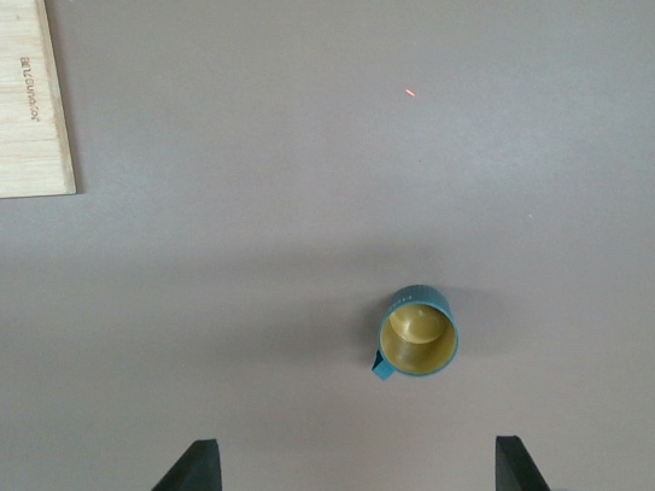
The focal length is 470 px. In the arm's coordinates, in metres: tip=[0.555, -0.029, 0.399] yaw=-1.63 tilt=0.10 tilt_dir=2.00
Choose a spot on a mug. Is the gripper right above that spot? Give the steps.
Mug: pixel (417, 338)
Going straight down, the gripper lands at: (406, 271)
Error right in the image ≈ 0.014 m
Error up in the image ≈ -0.081 m
Image right, in the arm's axes = (cos(yaw), sin(yaw)) = (cos(-1.63), sin(-1.63)) = (-0.059, -0.998)
Image up, in the arm's axes = (-sin(yaw), cos(yaw)) = (0.998, -0.059)
Move = error right × image right + error up × image up = 0.014 × (-0.059, -0.998) + (-0.081) × (0.998, -0.059) = (-0.082, -0.009) m
Target = tip + move = (0.555, -0.029) + (-0.082, -0.009) = (0.473, -0.038) m
Distance to move = √((-0.082)² + (-0.009)²) = 0.082 m
Lined up (within 0.02 m)? 0.082 ≥ 0.02, so no
